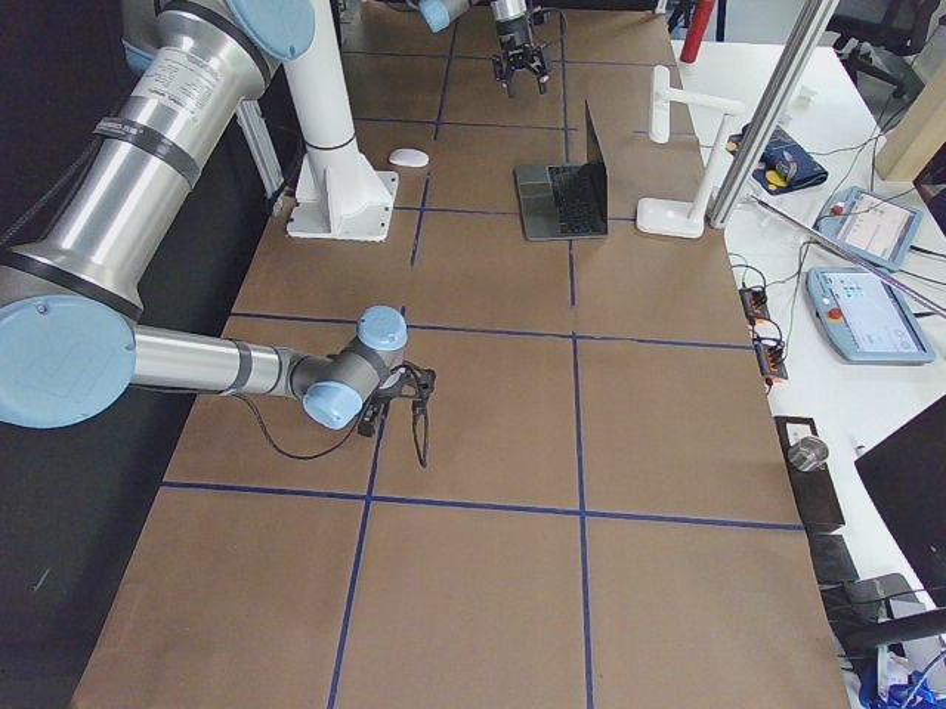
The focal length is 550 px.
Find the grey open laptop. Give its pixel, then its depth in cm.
(571, 200), 149.5 cm
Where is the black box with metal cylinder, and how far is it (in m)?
(806, 452), 1.083 m
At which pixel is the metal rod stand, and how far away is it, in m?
(930, 300), 1.388 m
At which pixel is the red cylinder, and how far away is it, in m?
(695, 39), 2.062 m
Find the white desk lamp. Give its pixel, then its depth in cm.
(659, 217), 143.4 cm
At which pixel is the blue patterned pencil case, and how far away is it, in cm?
(787, 166), 170.9 cm
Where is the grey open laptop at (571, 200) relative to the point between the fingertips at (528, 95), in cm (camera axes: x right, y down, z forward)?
13.4, 21.2, 16.4
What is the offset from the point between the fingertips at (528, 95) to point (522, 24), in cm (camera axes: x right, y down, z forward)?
-2.5, -10.5, -11.5
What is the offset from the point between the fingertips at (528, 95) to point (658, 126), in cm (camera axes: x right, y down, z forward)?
24.6, 15.9, -20.8
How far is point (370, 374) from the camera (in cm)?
81.4
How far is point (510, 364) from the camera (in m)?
1.195
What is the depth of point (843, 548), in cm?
103.9
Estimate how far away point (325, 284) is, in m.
1.322
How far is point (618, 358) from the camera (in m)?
1.203
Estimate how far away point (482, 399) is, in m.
1.143
